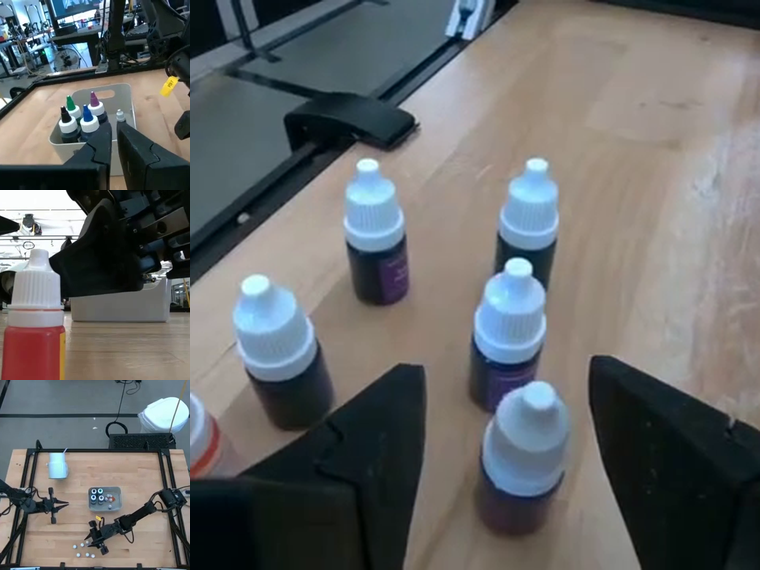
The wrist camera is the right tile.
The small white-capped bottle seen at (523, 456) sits 1.9 centimetres from the gripper's fingertips.
